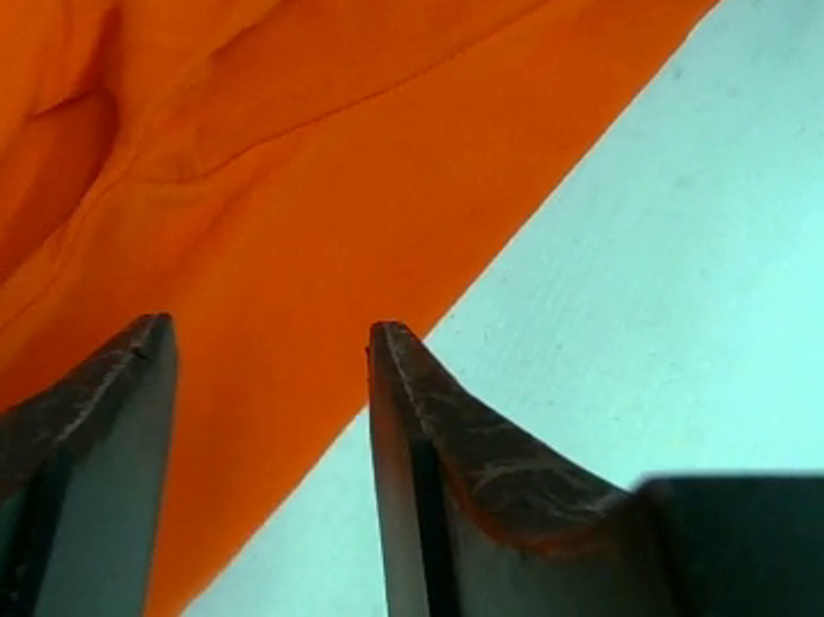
In this image, how far are the gripper's fingertips from the orange cloth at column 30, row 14 in millimetres?
Answer:
Roughly 101 mm
